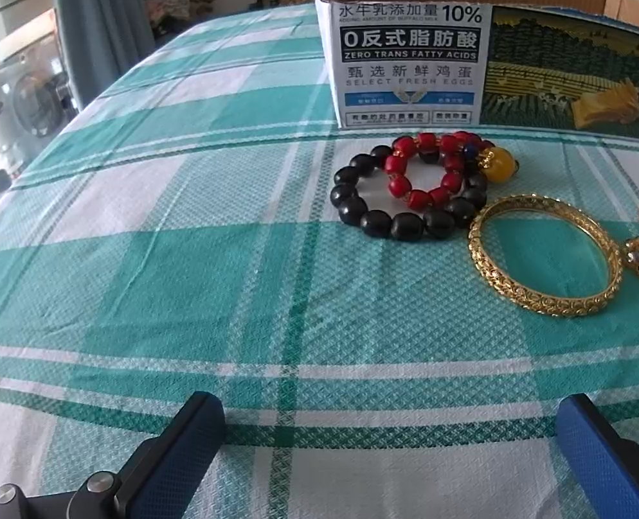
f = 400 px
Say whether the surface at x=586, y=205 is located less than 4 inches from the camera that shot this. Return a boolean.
False

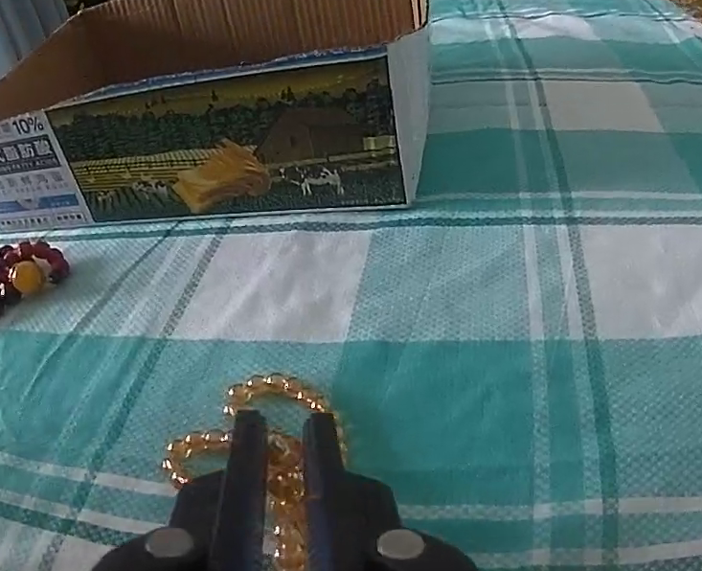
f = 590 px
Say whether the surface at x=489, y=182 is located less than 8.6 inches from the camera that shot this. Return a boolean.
False

